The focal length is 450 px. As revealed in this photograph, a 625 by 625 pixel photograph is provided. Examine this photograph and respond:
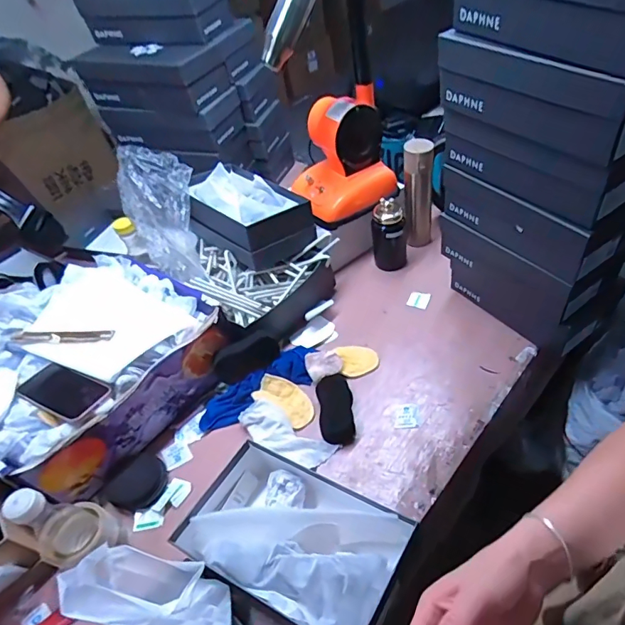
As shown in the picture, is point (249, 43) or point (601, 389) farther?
point (249, 43)

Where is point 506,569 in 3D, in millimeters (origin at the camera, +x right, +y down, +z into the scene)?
(140, 186, 284)

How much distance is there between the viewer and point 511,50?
0.585m

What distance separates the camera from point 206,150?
3.984 ft

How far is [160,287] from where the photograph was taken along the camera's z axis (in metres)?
0.903

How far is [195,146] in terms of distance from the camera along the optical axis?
1.225 meters

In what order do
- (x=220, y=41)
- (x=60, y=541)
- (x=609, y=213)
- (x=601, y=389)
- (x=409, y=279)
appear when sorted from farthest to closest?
1. (x=220, y=41)
2. (x=409, y=279)
3. (x=601, y=389)
4. (x=60, y=541)
5. (x=609, y=213)

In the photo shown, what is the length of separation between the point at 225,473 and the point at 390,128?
0.941 m

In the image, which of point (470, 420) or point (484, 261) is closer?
point (470, 420)

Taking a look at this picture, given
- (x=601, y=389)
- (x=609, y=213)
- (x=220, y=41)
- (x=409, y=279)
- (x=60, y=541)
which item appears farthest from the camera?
(x=220, y=41)

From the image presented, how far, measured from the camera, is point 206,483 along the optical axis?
0.749 metres

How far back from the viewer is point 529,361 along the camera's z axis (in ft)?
2.625

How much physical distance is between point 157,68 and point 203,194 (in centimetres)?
31.5

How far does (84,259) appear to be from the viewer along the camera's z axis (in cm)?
126.9

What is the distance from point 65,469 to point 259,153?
944mm

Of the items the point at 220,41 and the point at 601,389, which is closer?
the point at 601,389

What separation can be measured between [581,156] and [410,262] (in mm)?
536

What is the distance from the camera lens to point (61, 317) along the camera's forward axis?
0.883m

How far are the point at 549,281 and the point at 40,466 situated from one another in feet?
2.691

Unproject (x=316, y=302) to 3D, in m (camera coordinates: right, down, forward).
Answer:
(0.015, -0.015, 0.997)

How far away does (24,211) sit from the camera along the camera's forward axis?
3.767 feet

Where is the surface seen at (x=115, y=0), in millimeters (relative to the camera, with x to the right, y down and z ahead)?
(-423, -686, 1189)

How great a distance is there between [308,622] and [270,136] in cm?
120.2
